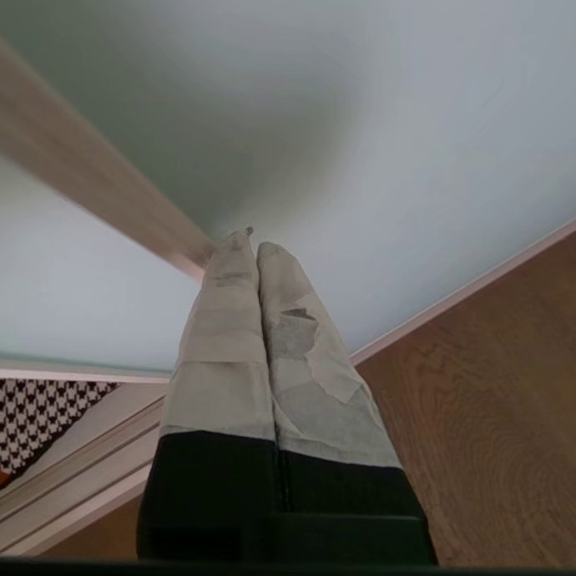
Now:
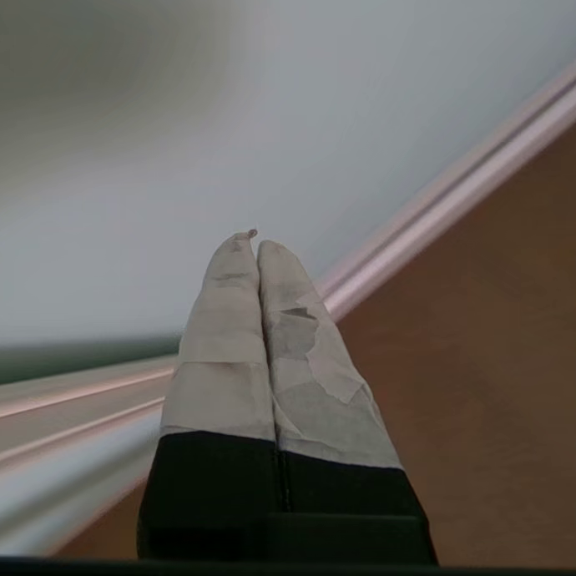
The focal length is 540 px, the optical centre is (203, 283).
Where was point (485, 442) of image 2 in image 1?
[522, 482]
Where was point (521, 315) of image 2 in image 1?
[571, 364]
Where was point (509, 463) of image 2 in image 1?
[544, 507]
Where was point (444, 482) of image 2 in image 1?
[476, 516]
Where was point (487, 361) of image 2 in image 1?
[532, 403]
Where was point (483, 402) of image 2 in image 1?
[525, 443]
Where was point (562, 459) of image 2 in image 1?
out of view
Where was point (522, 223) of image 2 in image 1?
out of view
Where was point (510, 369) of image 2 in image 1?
[555, 414]
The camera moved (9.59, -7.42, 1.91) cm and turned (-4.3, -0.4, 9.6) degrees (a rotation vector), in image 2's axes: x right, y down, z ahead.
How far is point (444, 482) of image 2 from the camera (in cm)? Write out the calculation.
In image 1: (476, 516)
Lens distortion: small
Without the rotation = (476, 516) rotated by (4.3, 0.4, -9.6) degrees = (505, 423)
Shift in x = 505 - 444 = 61 px
Pixels from centre = 505 - 203 = 302 px
Depth = (focal length * move right - pixels from centre * move ahead) / shift = (540 * 9.59 - 302 * 1.91) / 61 = (5178.6 - 576.82) / 61 = 4601.78 / 61 = 75.4 cm
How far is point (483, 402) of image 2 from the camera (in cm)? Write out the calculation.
In image 1: (525, 443)
Lens distortion: small
Without the rotation = (525, 443) rotated by (4.3, 0.4, -9.6) degrees = (544, 345)
Shift in x = 544 - 483 = 61 px
Pixels from centre = 544 - 203 = 341 px
Depth = (focal length * move right - pixels from centre * move ahead) / shift = (540 * 9.59 - 341 * 1.91) / 61 = (5178.6 - 651.31) / 61 = 4527.29 / 61 = 74.2 cm
